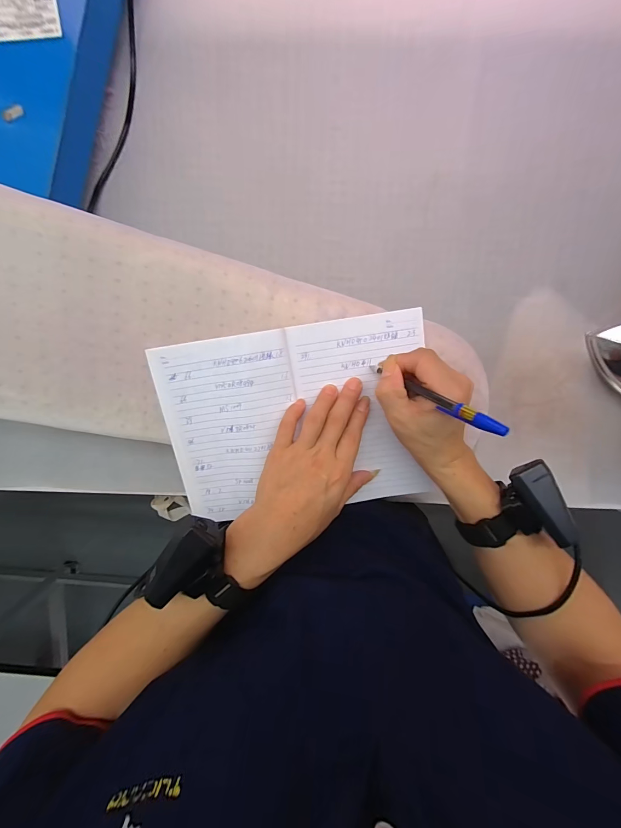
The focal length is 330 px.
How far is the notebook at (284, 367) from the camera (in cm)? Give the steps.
Opposite edges: (152, 380), (425, 342)
Real size parallel to the image plane ≈ 30.1 cm
Size in the image = √((425 − 152)² + (380 − 342)²) = 276 px
Distance from the camera = focal length × real size ÷ size in the image = 330 × 30.1 ÷ 276 = 36.0 cm
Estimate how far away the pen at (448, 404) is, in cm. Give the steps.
Opposite edges: (403, 382), (505, 437)
Real size parallel to the image plane ≈ 10.0 cm
Size in the image = √((505 − 403)² + (437 − 382)²) = 116 px
Distance from the camera = focal length × real size ÷ size in the image = 330 × 10.0 ÷ 116 = 28.4 cm
